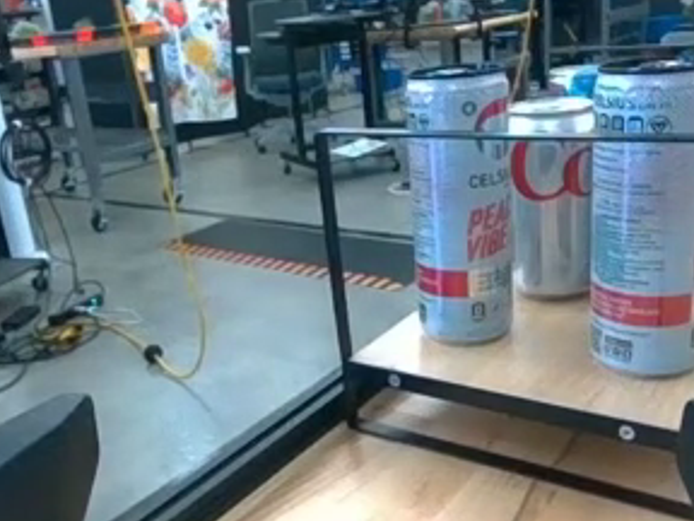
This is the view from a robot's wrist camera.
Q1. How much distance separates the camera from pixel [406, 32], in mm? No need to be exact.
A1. 3870 mm

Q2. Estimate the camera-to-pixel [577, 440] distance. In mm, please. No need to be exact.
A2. 432 mm

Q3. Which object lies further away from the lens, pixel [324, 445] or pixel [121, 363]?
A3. pixel [121, 363]

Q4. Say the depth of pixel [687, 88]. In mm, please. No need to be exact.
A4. 383 mm

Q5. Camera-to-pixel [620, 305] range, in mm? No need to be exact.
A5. 406 mm

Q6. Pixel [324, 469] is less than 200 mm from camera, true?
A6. nope

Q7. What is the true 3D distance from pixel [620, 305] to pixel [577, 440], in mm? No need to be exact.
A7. 82 mm

